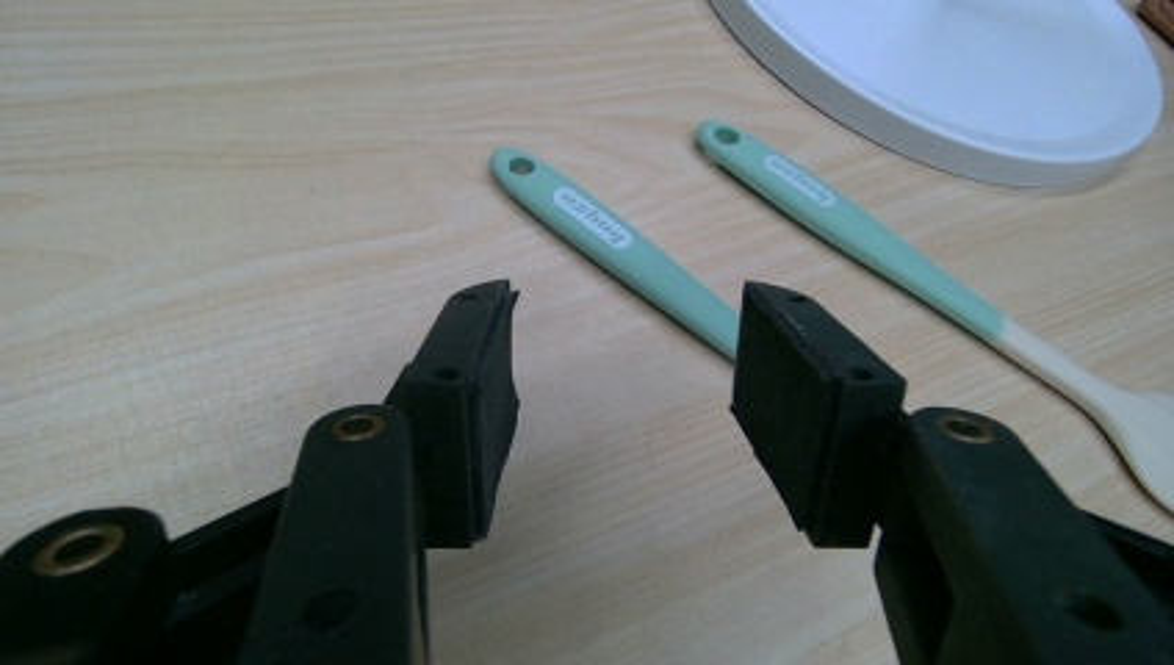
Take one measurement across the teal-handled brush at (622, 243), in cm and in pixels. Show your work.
True size ≈ 1.3 cm
Endpoints: (604, 267), (632, 230)
Size in the image = √((632 − 604)² + (267 − 230)²) = 46 px
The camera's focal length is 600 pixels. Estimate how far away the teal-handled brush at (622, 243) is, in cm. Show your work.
Distance from the camera = focal length × true size ÷ size in the image = 600 × 1.3 ÷ 46 = 17.0 cm
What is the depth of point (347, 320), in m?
0.138
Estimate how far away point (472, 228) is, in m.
0.158
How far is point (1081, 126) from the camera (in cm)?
22.7
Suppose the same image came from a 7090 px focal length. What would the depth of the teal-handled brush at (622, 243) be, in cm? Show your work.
Distance from the camera = focal length × true size ÷ size in the image = 7090 × 1.3 ÷ 46 = 200.4 cm
